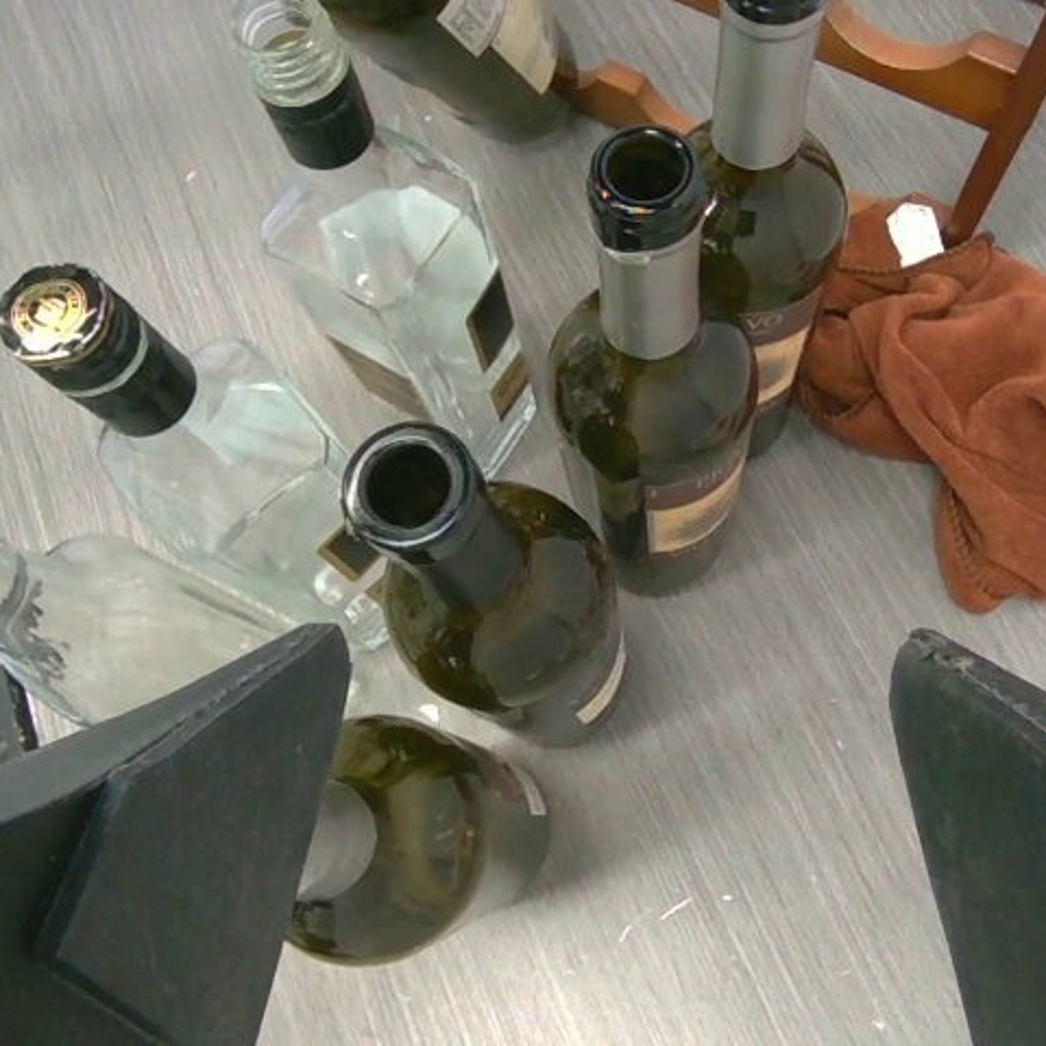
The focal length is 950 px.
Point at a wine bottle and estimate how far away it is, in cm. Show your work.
Location: (502, 619)
Edges: (422, 679), (537, 491)
Apparent size = sqrt((537 - 422)**2 + (679 - 491)**2) = 220 px
True size ~ 6.8 cm
Depth = focal length * true size / apparent size = 950 * 6.8 / 220 = 29.4 cm
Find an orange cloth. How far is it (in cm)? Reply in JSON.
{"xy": [970, 375], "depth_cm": 46.7}
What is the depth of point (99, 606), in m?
0.28
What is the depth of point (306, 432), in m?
0.32
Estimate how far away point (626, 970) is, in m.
0.44
